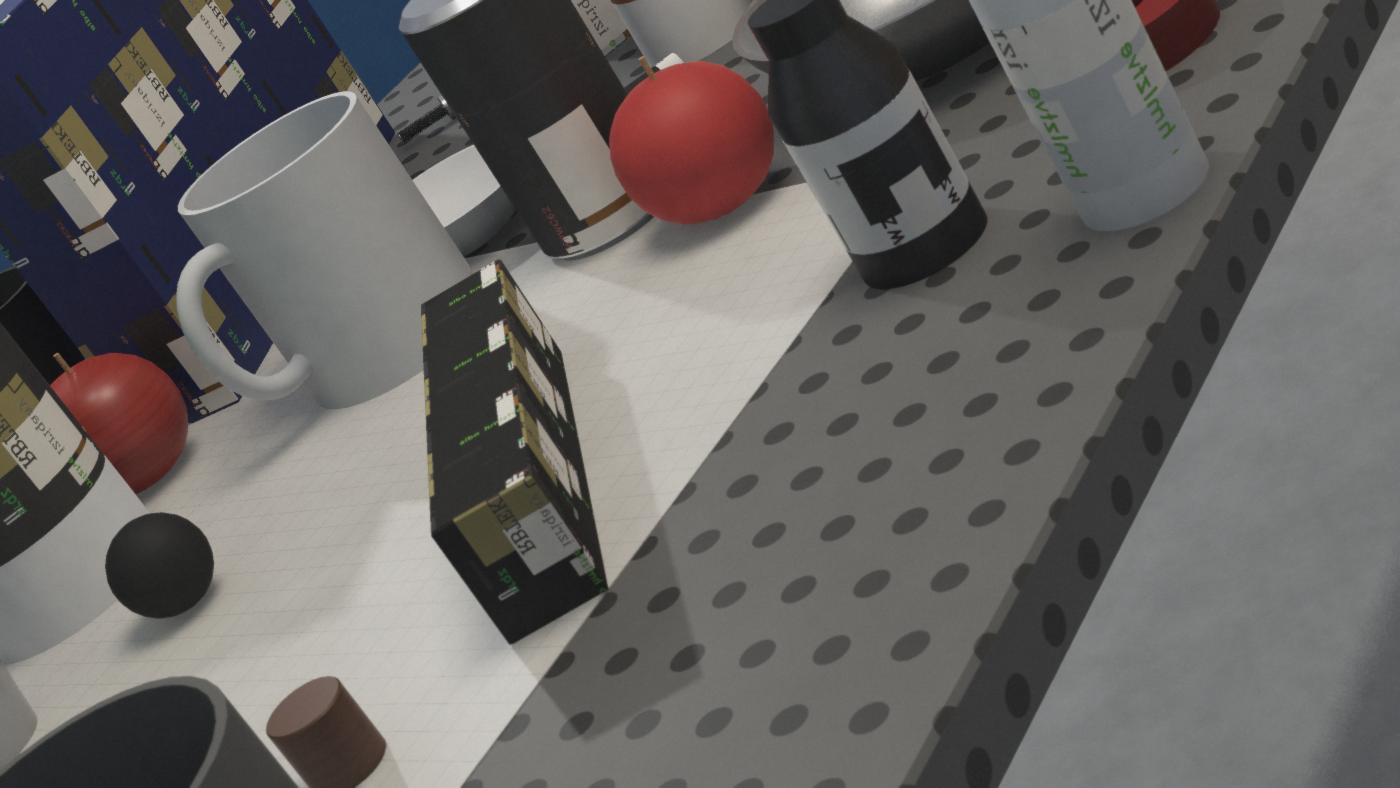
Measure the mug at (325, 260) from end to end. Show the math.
Actual size ≈ 11.4 cm
Edges: (192, 349), (422, 196)
Apparent size = sqrt((422 - 192)^2 + (349 - 196)^2) = 276 px
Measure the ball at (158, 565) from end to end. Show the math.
Actual size ≈ 3.9 cm
Edges: (126, 607), (192, 523)
Apparent size = sqrt((192 - 126)^2 + (607 - 523)^2) = 107 px
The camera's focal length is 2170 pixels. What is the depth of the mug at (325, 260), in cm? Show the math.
Depth = focal length * actual size / apparent size = 2170 * 11.4 / 276 = 89.6 cm
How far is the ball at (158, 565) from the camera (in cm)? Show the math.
Depth = focal length * actual size / apparent size = 2170 * 3.9 / 107 = 79.1 cm
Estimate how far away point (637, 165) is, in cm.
84.0
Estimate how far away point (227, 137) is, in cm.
106.6
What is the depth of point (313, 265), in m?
0.875
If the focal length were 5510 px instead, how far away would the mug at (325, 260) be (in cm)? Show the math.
Depth = focal length * actual size / apparent size = 5510 * 11.4 / 276 = 227.6 cm
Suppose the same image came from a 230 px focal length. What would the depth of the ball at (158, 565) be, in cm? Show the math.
Depth = focal length * actual size / apparent size = 230 * 3.9 / 107 = 8.4 cm
